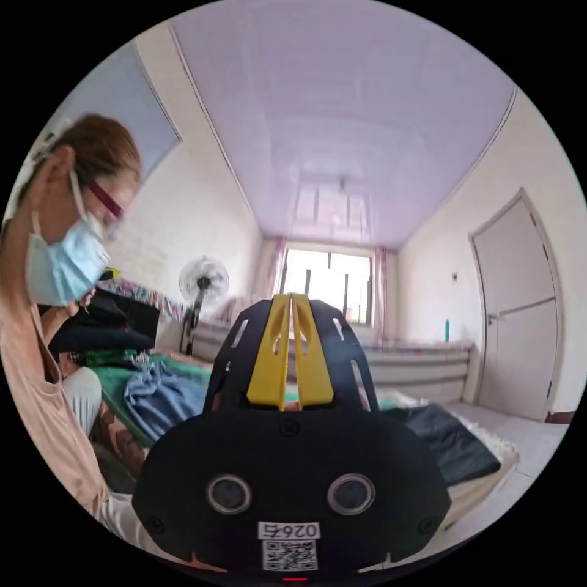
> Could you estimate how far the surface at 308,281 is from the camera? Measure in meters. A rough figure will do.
5.88m
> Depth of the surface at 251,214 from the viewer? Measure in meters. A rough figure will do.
4.79m
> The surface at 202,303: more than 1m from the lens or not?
yep
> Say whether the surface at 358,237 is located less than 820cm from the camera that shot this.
yep
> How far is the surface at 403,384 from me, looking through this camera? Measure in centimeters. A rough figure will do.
214cm
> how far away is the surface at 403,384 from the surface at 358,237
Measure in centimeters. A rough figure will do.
457cm
